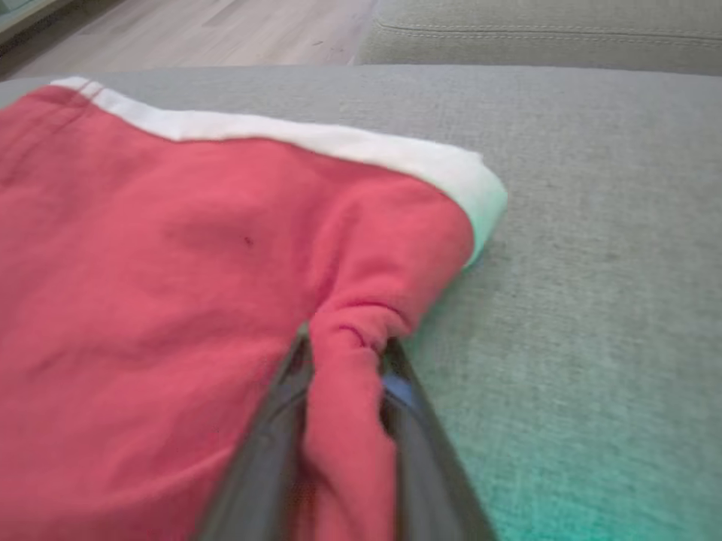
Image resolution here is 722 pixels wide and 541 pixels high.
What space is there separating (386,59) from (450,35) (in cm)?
6.7

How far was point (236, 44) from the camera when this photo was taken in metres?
1.270

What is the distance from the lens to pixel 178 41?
1.371 m

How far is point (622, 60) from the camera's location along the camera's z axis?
0.315 m

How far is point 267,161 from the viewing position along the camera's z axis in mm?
163

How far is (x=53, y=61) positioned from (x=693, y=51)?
2035mm

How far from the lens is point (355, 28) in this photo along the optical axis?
3.973ft

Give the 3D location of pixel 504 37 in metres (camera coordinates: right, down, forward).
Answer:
(0.124, -0.203, 0.341)

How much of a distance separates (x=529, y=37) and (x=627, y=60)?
8.0 centimetres

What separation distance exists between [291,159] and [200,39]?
59.90 inches

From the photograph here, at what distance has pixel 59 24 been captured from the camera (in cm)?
178.7

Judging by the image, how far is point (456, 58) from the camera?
0.357m

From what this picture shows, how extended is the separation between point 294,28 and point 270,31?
8.6cm

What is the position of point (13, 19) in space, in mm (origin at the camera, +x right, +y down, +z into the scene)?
(-1391, -1018, 1413)

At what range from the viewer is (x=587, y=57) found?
0.323 meters

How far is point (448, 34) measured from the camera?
35.8 cm

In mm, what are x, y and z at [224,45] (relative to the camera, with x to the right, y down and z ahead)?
(-463, -763, 1281)
